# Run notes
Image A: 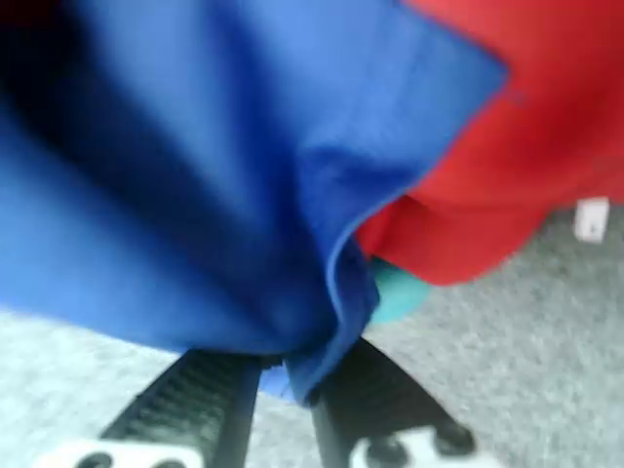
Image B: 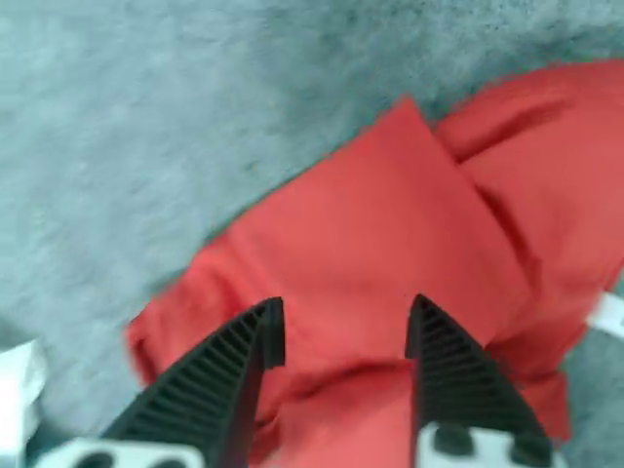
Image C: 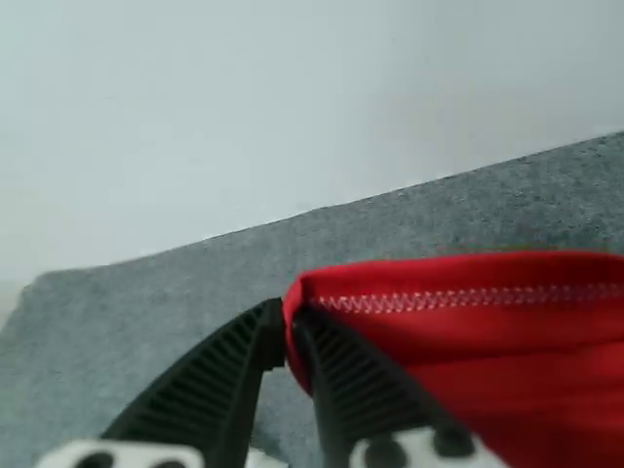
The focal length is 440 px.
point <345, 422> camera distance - 8.4 cm.
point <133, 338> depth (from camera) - 44.3 cm.
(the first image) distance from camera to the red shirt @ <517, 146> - 8.9 cm.
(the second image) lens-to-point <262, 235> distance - 21.7 cm.
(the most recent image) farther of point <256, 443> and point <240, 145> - Point <240, 145>.
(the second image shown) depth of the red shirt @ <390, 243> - 21.0 cm.
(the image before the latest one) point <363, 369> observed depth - 22.0 cm.
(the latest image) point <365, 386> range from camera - 9.3 cm.
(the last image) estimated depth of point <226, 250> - 47.1 cm.
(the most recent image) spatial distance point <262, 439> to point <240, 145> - 25.4 cm.
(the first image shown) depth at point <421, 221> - 12.9 cm.
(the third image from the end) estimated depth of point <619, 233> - 14.7 cm.
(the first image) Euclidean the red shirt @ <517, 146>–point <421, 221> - 4.4 cm.
